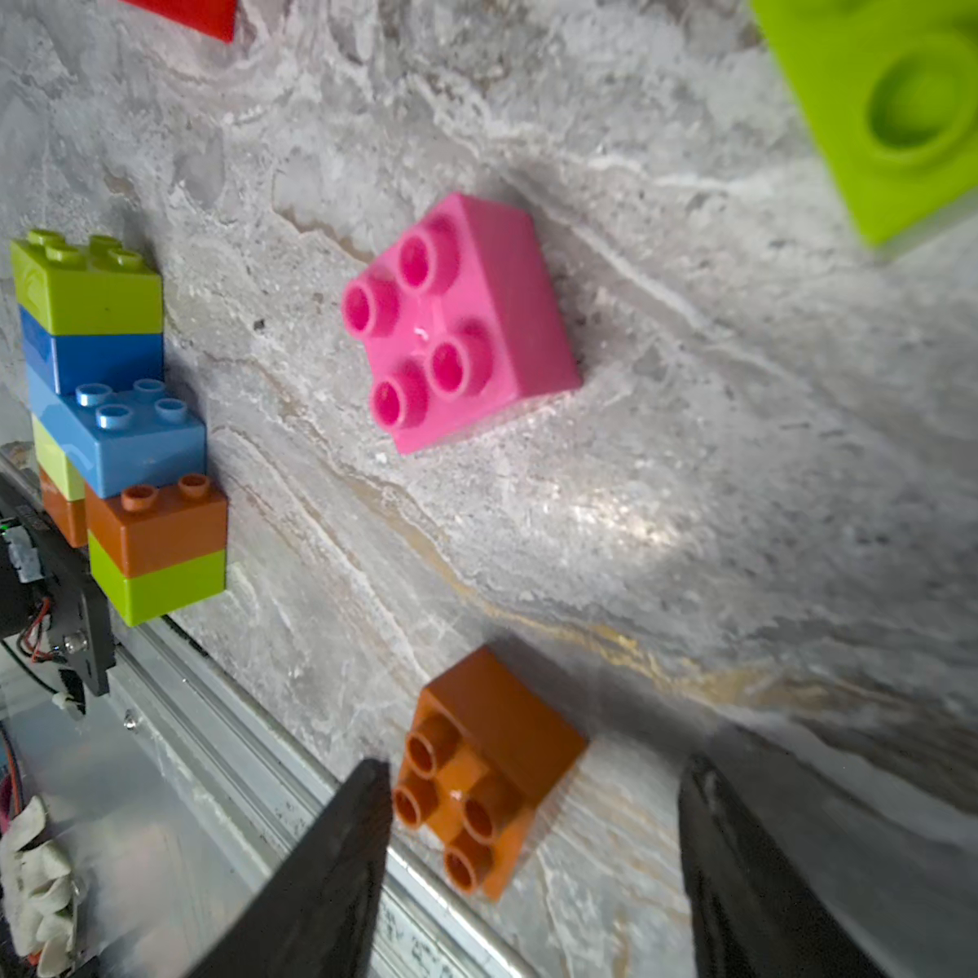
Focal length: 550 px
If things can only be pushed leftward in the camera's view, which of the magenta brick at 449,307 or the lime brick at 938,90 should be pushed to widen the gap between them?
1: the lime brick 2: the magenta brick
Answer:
2
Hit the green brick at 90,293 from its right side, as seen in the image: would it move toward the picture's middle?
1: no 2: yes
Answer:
1
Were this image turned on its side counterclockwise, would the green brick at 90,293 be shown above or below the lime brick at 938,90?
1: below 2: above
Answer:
1
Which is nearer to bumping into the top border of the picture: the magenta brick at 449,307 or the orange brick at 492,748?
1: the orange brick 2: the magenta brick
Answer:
2
